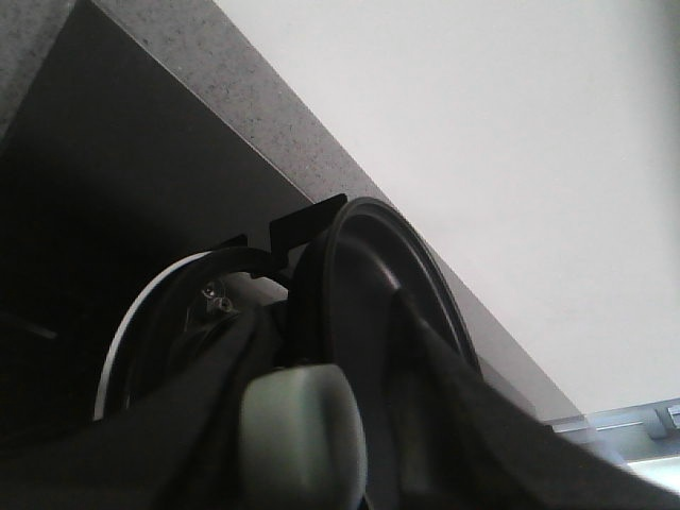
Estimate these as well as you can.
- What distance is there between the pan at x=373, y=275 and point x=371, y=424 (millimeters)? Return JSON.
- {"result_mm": 69}
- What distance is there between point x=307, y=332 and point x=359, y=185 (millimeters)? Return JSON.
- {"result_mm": 335}
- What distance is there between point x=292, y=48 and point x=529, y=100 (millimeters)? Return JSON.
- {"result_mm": 197}
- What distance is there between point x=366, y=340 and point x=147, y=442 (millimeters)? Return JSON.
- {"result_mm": 175}
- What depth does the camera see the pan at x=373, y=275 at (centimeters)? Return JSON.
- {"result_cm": 25.5}
